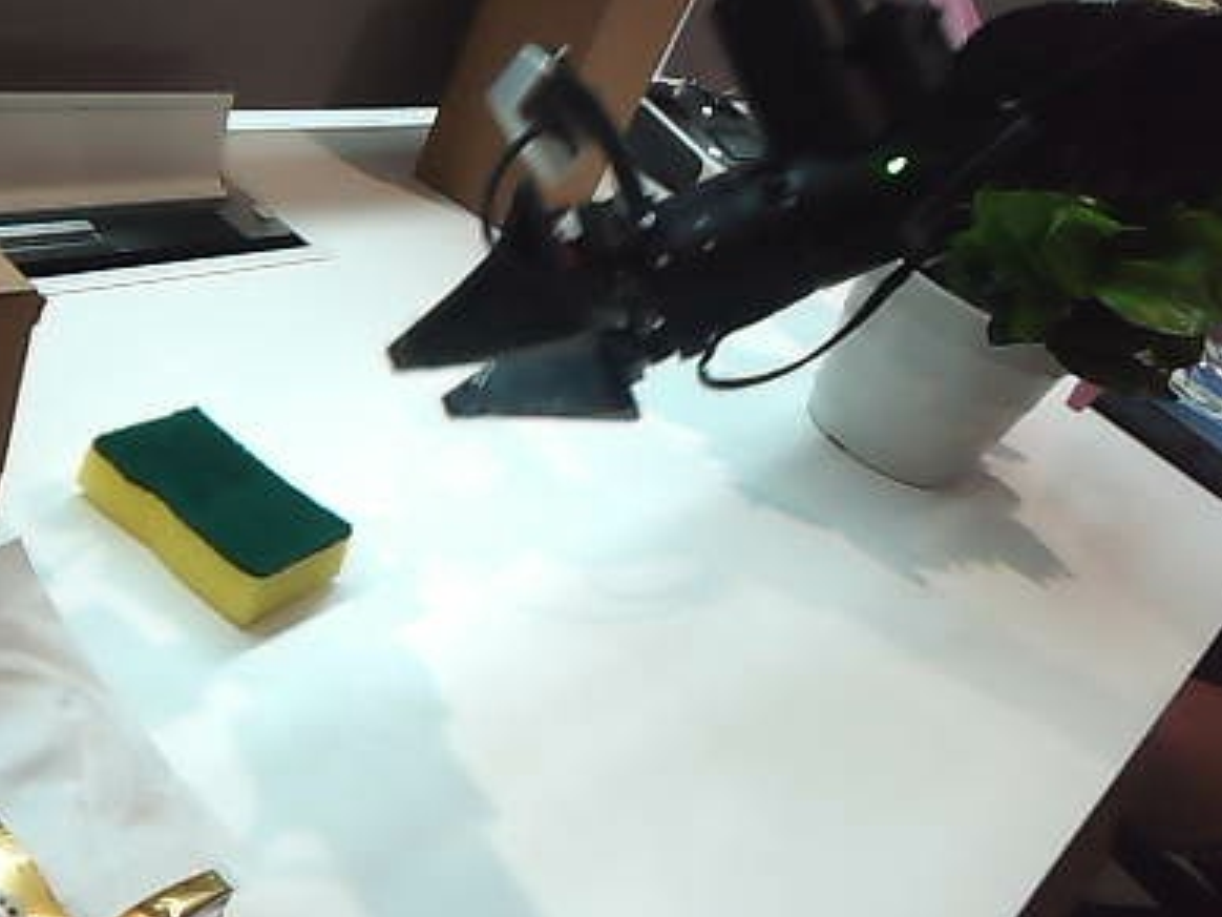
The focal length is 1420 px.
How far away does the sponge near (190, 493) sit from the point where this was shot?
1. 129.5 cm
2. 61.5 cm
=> 2
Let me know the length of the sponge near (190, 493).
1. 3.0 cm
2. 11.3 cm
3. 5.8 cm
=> 2
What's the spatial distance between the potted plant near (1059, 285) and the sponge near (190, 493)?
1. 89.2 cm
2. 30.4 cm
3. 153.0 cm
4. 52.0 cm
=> 4
